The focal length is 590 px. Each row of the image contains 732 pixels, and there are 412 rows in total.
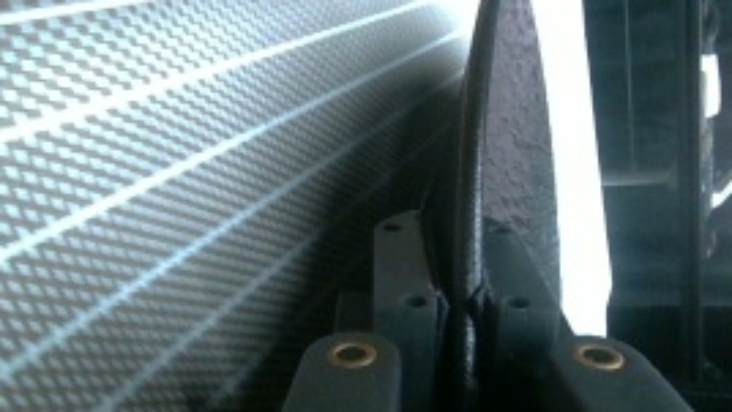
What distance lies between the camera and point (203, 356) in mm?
100

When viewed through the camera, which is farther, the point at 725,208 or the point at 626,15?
the point at 626,15

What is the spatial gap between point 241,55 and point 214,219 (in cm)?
3.1

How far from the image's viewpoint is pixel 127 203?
89mm

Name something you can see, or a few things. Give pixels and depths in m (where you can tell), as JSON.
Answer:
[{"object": "plate", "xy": [514, 126]}, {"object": "mat", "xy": [88, 167], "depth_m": 0.084}]

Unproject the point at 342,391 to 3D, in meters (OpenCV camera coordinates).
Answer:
(-0.003, 0.021, 0.066)

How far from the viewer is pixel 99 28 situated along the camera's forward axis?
0.086 m

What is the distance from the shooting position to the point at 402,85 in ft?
0.546

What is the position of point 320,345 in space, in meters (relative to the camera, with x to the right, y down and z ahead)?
(-0.006, 0.018, 0.076)

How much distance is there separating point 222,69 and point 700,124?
1243 millimetres

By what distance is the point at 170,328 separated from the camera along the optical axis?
3.71 inches

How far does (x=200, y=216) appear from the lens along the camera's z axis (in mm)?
101

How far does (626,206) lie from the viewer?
5.680 feet

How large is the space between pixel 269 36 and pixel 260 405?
0.232 feet

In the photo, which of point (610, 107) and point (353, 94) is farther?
point (610, 107)

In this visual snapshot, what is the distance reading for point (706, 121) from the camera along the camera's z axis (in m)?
1.192

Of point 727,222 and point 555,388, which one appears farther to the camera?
point 727,222

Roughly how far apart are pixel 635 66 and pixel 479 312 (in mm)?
1899
